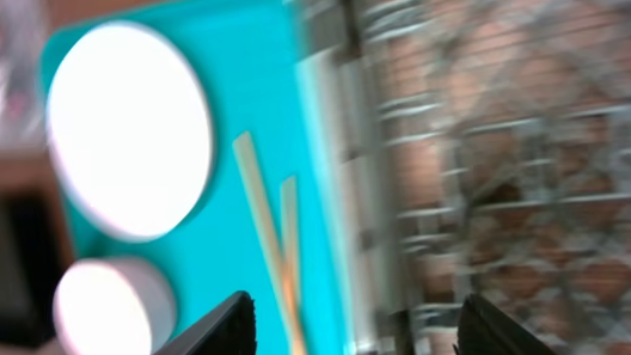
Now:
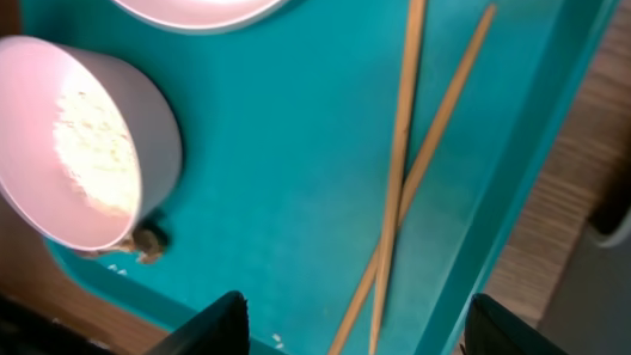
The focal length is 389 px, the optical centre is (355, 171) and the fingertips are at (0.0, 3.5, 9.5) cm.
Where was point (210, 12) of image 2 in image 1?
[167, 222]
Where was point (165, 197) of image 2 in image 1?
[170, 333]
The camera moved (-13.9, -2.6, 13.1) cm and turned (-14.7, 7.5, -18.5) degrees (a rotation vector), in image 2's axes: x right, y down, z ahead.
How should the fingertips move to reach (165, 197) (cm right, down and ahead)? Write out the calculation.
Match in image 1: (170, 333)
Lens distortion: small
With the camera's turn undone = (170, 333) rotated by (14.7, -7.5, 18.5) degrees = (87, 160)
Disparity in x = 87 - 165 = -78 px
Pixels from centre = 87 - 355 = -268 px
Depth = (focal length * move right - pixels from centre * move ahead) / disparity = (389 * (-13.9) - (-268) * 13.1) / (-78) = (-5407.1 - (-3510.8)) / (-78) = -1896.3 / (-78) = 24.3 cm
Right of the camera = (x - centre x) * depth / focal length = (165 - 355) * 24.3 / 389 = -11.9 cm
Down from the camera = (y - centre y) * depth / focal length = (197 - 171) * 24.3 / 389 = 1.6 cm
From the fingertips = (right, down, depth) - fingertips = (-11.9, 1.6, 24.3) - (0.0, 3.5, 9.5) = (-11.9, -1.9, 14.8) cm
If I closed now, would that point be between the fingertips? no
